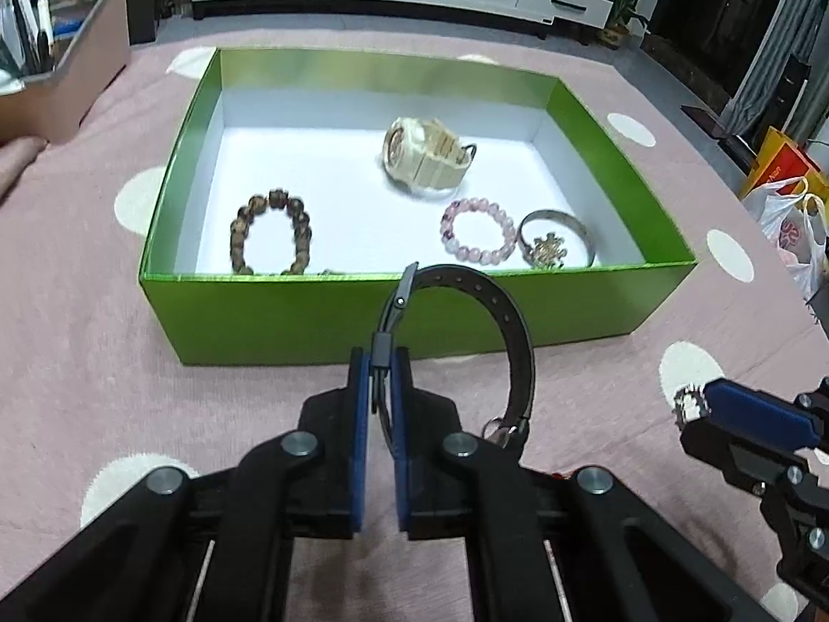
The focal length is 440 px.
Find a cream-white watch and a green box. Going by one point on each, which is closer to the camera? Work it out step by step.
Cream-white watch: at (421, 155), depth: about 28.0 cm
Green box: at (217, 318), depth: about 16.7 cm
Depths: 16.7 < 28.0
Answer: green box
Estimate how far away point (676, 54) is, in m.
2.096
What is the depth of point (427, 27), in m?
1.727
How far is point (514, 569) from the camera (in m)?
0.046
